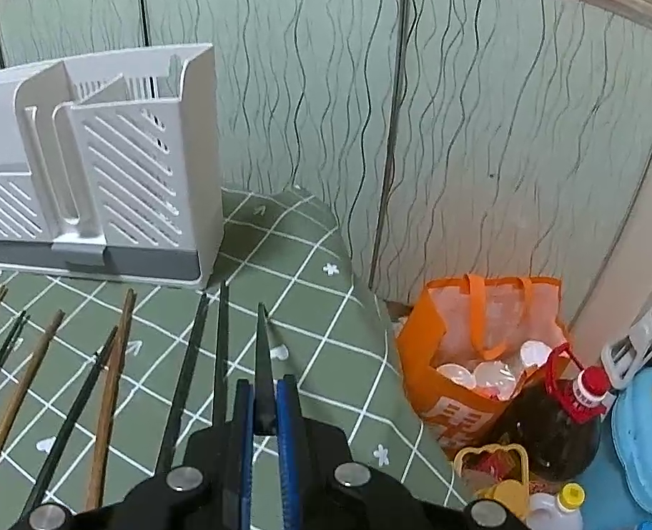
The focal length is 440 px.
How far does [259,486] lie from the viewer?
0.235m

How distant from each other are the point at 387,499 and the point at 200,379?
24.2cm

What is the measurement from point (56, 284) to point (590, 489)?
728mm

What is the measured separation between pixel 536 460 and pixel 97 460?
1.692 feet

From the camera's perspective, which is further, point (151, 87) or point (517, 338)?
point (517, 338)

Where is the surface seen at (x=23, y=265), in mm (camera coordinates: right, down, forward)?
(-287, -3, 350)

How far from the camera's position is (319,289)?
0.371 metres

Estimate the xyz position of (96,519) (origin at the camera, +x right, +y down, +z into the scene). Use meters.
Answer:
(-0.042, 0.048, 0.064)

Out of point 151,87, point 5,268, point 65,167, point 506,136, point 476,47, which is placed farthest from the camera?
point 506,136

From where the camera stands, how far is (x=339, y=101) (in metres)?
0.682

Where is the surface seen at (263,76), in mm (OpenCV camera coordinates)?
(-96, -317, 688)

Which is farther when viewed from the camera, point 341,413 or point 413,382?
point 413,382

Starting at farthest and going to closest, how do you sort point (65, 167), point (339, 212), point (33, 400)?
point (339, 212)
point (65, 167)
point (33, 400)

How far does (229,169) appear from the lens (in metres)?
0.821

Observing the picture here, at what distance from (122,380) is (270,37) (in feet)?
1.901

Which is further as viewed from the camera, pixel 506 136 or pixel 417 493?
pixel 506 136

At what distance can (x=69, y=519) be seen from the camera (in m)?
0.058

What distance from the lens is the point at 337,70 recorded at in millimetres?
650

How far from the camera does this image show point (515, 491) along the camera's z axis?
358 millimetres

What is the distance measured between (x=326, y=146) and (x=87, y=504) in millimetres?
654

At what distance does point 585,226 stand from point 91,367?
29.50 inches

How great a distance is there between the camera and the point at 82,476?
22.0 cm

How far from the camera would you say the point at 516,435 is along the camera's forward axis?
0.523 meters
